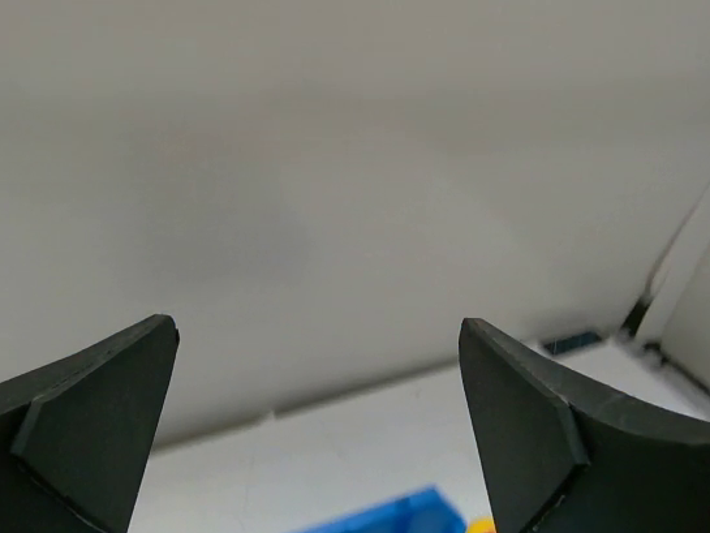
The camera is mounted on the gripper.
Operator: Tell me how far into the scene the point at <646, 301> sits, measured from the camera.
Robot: 0.778 meters
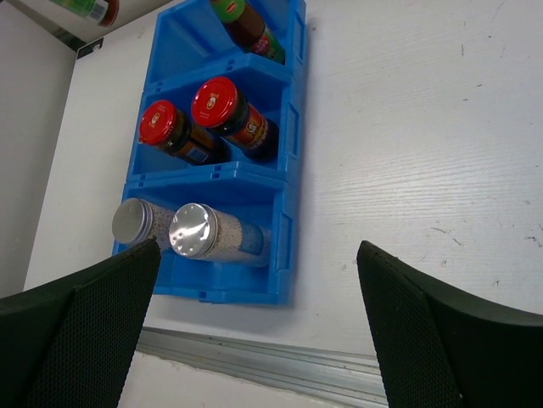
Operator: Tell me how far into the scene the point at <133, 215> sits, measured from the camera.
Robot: 0.400 meters
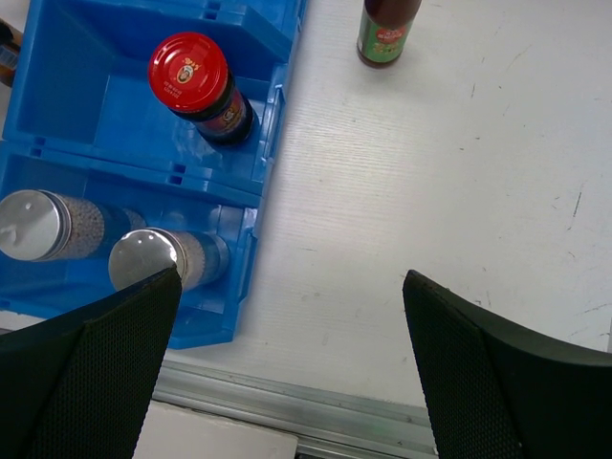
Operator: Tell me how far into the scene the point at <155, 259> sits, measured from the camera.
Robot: 0.287 meters
